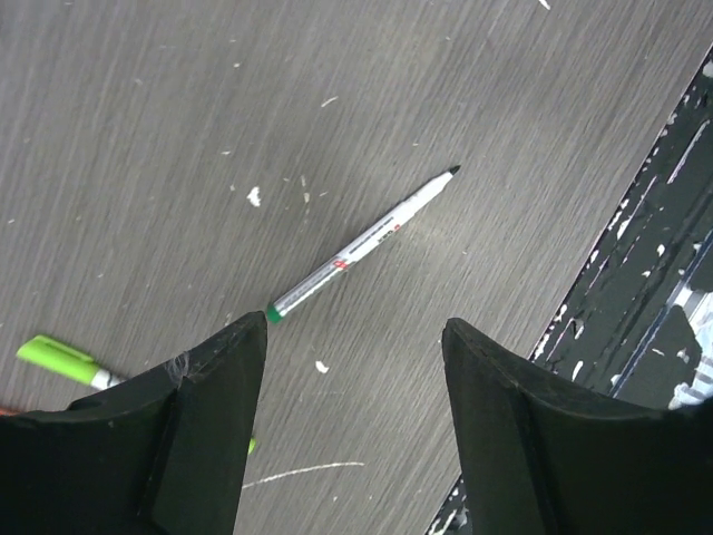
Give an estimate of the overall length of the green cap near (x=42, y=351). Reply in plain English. Lengthwise, the green cap near (x=42, y=351) comes in at around 0.040 m.
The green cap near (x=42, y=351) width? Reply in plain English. From the image, the width of the green cap near (x=42, y=351) is estimated at 0.015 m.
